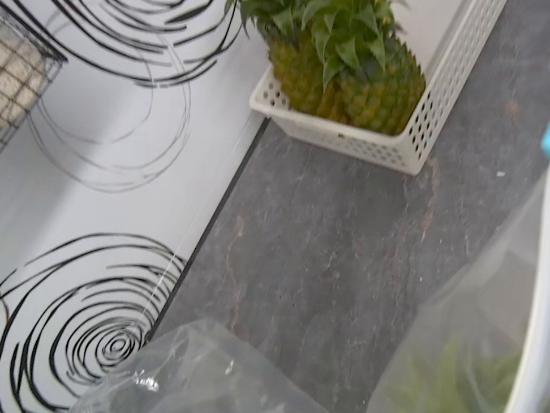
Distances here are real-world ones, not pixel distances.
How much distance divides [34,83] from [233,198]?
324mm

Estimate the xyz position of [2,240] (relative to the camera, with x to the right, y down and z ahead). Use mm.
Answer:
(-289, 40, 499)

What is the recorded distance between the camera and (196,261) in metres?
0.611

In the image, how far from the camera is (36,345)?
1.771 ft

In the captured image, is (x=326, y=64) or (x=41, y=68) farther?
(x=326, y=64)

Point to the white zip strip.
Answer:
(540, 320)

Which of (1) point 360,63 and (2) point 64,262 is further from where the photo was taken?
(2) point 64,262

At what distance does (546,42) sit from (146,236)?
589mm

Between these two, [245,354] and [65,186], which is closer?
[245,354]

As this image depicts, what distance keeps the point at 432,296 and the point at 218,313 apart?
29.6 cm

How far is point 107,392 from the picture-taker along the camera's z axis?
0.412 metres

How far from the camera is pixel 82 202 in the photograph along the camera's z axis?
544 millimetres

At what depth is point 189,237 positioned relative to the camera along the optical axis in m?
0.651

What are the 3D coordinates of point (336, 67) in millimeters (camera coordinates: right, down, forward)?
(62, -123, 377)

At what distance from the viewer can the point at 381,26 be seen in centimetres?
36.1

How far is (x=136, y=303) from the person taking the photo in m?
0.616

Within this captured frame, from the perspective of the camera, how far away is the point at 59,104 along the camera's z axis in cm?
51.0

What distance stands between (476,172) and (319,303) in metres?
0.237
